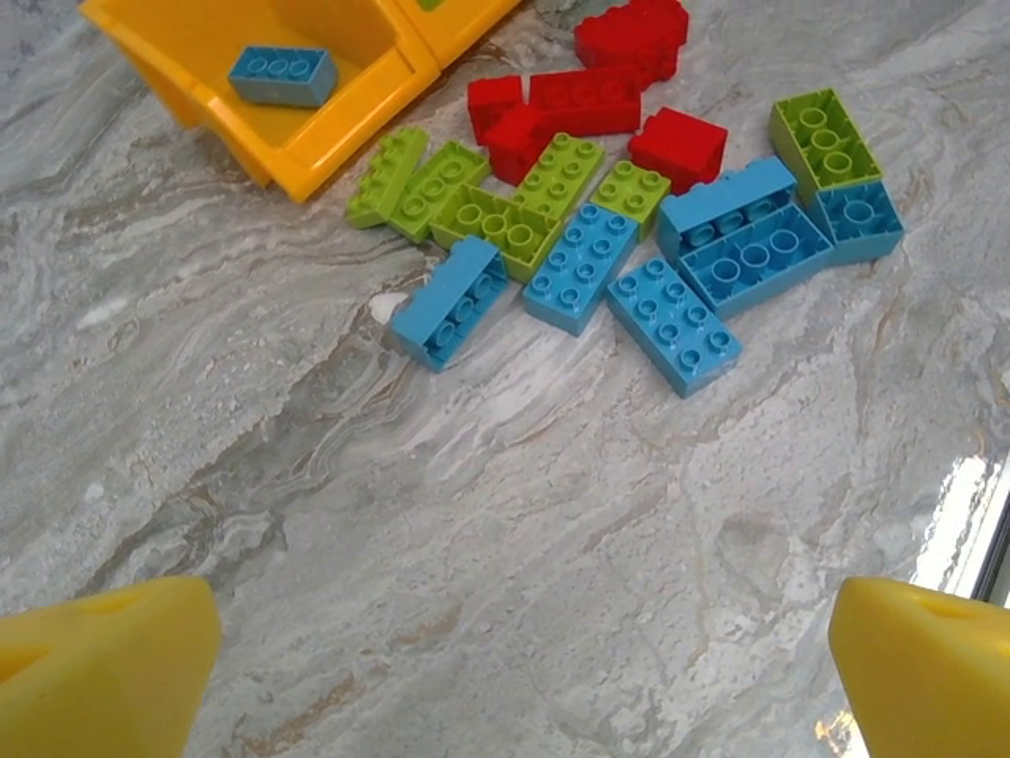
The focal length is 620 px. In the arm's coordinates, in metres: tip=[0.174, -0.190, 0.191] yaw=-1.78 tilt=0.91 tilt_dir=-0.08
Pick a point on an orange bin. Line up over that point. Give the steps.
Orange bin: at (390, 46)
Going straight down, the gripper lands at: (592, 655)
Error right in the image ≈ -0.101 m
Error up in the image ≈ 0.331 m
Image right, in the arm's axes = (cos(yaw), sin(yaw)) = (cos(-1.78), sin(-1.78)) = (-0.208, -0.978)
Image up, in the arm's axes = (-sin(yaw), cos(yaw)) = (0.978, -0.208)
Move = error right × image right + error up × image up = -0.101 × (-0.208, -0.978) + 0.331 × (0.978, -0.208) = (0.345, 0.030) m
Goal = tip + move = (0.174, -0.190) + (0.345, 0.030) = (0.519, -0.160) m
Length of the move = √(0.345² + 0.030²) = 0.346 m
Already lined up (within 0.02 m)? 0.346 ≥ 0.02, so no
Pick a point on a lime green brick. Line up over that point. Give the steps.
Lime green brick: at (633, 190)
Going straight down, the gripper lands at: (592, 655)
Error right in the image ≈ 0.034 m
Error up in the image ≈ 0.222 m
Image right, in the arm's axes = (cos(yaw), sin(yaw)) = (cos(-1.78), sin(-1.78)) = (-0.208, -0.978)
Image up, in the arm's axes = (-sin(yaw), cos(yaw)) = (0.978, -0.208)
Move = error right × image right + error up × image up = 0.034 × (-0.208, -0.978) + 0.222 × (0.978, -0.208) = (0.210, -0.079) m
Goal = tip + move = (0.174, -0.190) + (0.210, -0.079) = (0.384, -0.269) m
Length of the move = √(0.210² + (-0.079)²) = 0.224 m
Already lined up (within 0.02 m)? 0.224 ≥ 0.02, so no
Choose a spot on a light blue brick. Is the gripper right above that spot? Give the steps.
Light blue brick: at (692, 348)
Going straight down, the gripper lands at: (592, 655)
Error right in the image ≈ 0.052 m
Error up in the image ≈ 0.126 m
Image right, in the arm's axes = (cos(yaw), sin(yaw)) = (cos(-1.78), sin(-1.78)) = (-0.208, -0.978)
Image up, in the arm's axes = (-sin(yaw), cos(yaw)) = (0.978, -0.208)
Move = error right × image right + error up × image up = 0.052 × (-0.208, -0.978) + 0.126 × (0.978, -0.208) = (0.112, -0.077) m
Goal = tip + move = (0.174, -0.190) + (0.112, -0.077) = (0.286, -0.267) m
Length of the move = √(0.112² + (-0.077)²) = 0.136 m
Lined up (within 0.02 m)? 0.136 ≥ 0.02, so no
